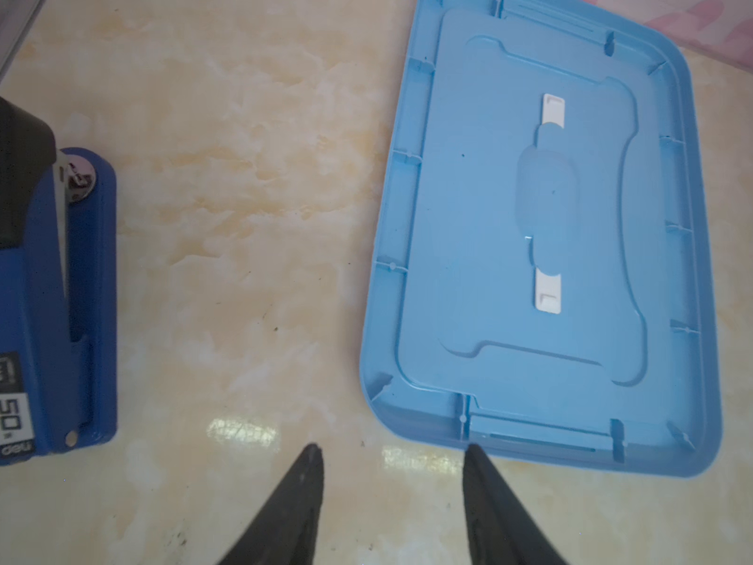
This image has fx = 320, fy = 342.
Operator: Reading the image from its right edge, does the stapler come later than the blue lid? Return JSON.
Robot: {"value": "yes"}
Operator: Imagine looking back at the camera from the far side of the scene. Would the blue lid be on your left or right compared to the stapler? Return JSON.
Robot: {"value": "left"}
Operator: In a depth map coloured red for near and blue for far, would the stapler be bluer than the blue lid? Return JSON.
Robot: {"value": "no"}
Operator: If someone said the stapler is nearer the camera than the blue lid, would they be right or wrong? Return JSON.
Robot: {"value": "right"}
